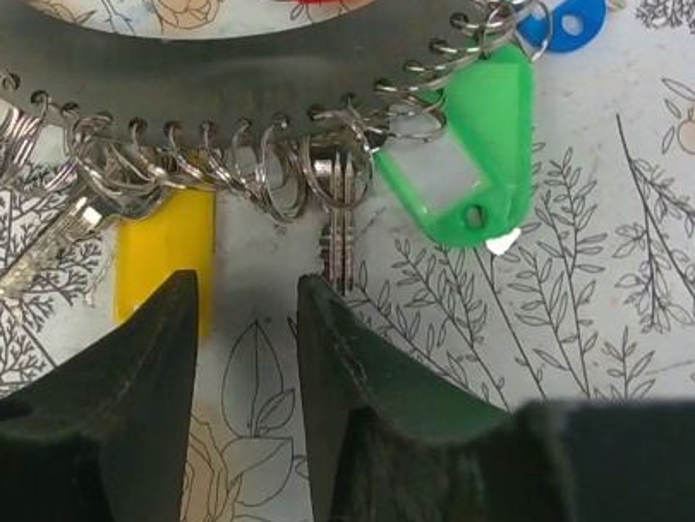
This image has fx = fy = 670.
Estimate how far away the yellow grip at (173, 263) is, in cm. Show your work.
True size ≈ 2.1 cm
Edges: (117, 262), (212, 265)
Size in pixels = √((212 − 117)² + (265 − 262)²) = 95 px
Distance = focal length × true size ÷ size in pixels = 670 × 2.1 ÷ 95 = 14.8 cm
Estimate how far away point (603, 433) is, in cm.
3.3
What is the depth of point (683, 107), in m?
0.17
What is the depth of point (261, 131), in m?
0.15
